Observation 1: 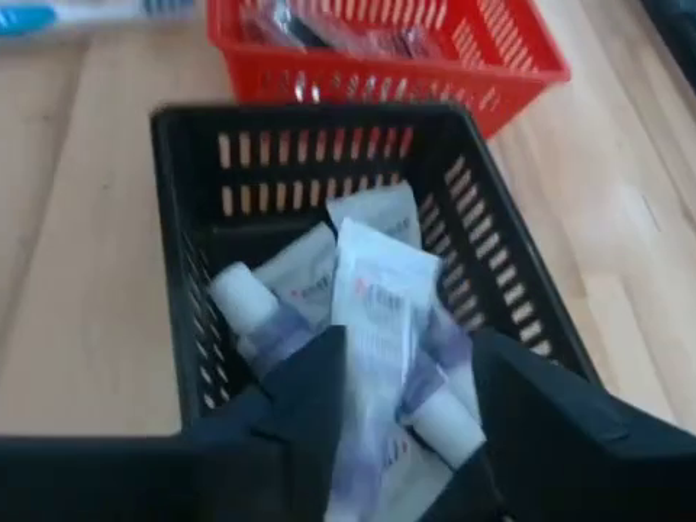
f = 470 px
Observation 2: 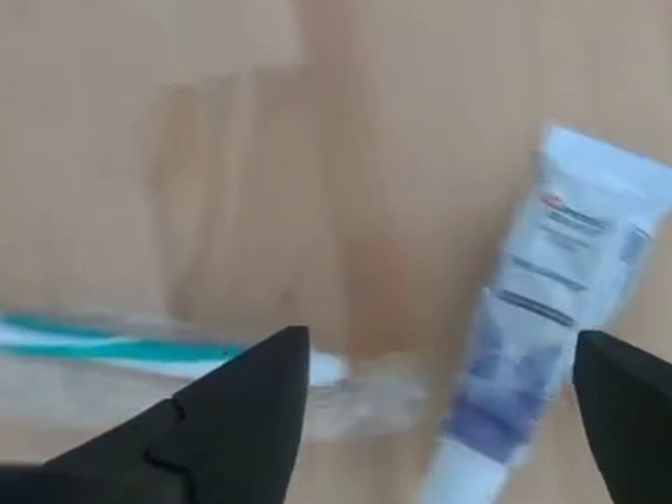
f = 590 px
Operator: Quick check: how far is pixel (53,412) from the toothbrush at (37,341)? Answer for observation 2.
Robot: 2.1 cm
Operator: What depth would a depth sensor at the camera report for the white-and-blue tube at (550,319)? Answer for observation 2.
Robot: 12.9 cm
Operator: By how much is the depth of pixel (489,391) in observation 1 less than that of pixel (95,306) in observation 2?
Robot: 6.9 cm
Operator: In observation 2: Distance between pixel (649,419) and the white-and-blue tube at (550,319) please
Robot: 5.3 cm
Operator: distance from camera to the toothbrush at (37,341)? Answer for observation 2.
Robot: 15.3 cm
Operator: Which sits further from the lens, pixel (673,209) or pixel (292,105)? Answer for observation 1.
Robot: Pixel (673,209)
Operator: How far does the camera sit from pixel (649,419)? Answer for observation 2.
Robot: 7.7 cm
